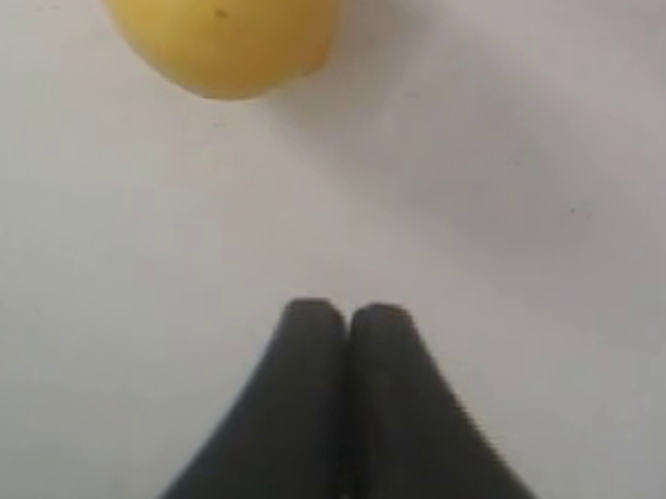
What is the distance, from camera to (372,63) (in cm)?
30.3

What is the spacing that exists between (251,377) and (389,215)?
61 millimetres

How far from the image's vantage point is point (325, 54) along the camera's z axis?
271 mm

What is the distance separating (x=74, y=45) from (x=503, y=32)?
12.1 centimetres

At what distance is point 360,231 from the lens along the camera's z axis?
31.4cm

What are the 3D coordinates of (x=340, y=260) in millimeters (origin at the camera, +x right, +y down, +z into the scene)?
(2, 3, 316)

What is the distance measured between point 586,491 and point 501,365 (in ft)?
0.140

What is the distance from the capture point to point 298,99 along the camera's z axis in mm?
307

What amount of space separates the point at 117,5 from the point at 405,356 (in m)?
0.176

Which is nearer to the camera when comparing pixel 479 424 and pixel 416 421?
pixel 416 421

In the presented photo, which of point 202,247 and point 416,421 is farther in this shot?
point 202,247

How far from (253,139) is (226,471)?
0.752 ft

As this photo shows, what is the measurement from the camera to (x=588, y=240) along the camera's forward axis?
0.309 m

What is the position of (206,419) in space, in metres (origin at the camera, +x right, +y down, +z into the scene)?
(-0.037, 0.049, 0.330)

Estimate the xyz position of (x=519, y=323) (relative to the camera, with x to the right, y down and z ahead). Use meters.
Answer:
(0.053, 0.020, 0.315)

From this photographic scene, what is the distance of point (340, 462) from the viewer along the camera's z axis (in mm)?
93

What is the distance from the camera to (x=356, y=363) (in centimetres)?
10.3

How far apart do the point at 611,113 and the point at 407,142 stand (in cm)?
5.6

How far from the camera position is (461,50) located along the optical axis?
30.0 centimetres

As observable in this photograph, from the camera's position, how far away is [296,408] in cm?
9.6

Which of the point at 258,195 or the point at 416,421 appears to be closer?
the point at 416,421
